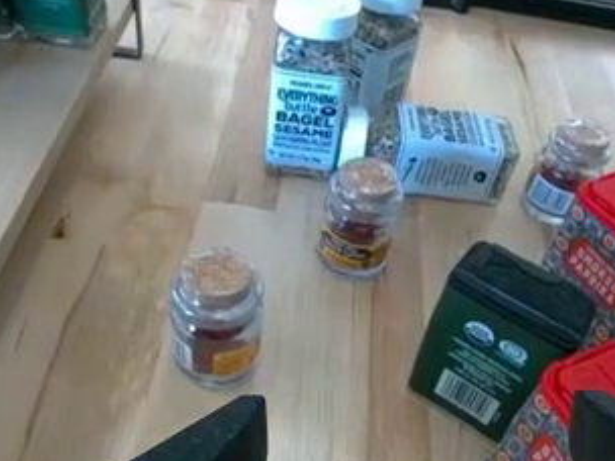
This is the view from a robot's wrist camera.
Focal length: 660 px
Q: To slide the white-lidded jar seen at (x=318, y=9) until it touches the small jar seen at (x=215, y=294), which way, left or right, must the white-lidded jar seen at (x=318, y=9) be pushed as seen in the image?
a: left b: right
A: a
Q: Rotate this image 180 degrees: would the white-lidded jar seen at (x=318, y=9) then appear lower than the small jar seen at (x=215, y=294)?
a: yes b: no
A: a
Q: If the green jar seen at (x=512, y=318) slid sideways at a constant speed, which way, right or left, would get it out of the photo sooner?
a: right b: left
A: a
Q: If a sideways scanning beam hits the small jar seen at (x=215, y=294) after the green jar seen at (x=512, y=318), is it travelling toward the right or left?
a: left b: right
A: a
